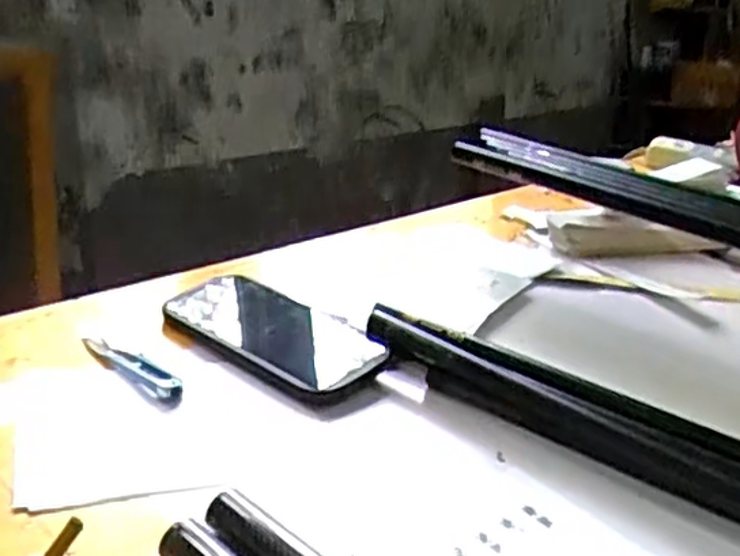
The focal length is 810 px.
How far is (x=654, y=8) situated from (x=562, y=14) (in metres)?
0.365

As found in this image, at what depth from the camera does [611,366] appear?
655 mm

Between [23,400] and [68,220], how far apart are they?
1.269 meters

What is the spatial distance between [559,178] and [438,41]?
61.36 inches

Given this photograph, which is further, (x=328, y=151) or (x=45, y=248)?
(x=328, y=151)

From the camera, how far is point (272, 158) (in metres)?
2.028

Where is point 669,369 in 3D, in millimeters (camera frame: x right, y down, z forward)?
(242, 74, 655)

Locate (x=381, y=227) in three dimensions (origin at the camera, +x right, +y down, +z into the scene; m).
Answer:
(0.012, -0.052, 0.833)

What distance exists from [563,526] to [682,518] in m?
0.070

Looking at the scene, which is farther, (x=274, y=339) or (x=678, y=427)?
(x=274, y=339)

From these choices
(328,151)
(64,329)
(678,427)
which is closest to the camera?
(678,427)

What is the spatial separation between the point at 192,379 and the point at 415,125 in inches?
72.62

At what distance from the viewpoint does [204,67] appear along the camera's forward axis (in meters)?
1.663

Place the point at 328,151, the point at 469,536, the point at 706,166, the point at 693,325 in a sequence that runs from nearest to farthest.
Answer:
1. the point at 469,536
2. the point at 693,325
3. the point at 706,166
4. the point at 328,151

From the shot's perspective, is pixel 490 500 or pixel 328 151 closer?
pixel 490 500

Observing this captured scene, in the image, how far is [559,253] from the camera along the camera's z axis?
0.798m

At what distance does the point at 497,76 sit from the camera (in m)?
2.403

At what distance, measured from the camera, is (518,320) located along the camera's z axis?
66.2 cm

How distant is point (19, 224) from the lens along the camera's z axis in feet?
5.570

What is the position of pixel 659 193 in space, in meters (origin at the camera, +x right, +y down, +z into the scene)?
(0.232, -0.068, 0.650)

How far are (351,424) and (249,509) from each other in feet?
0.416

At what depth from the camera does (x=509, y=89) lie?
2475 mm

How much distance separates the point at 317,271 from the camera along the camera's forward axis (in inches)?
30.89
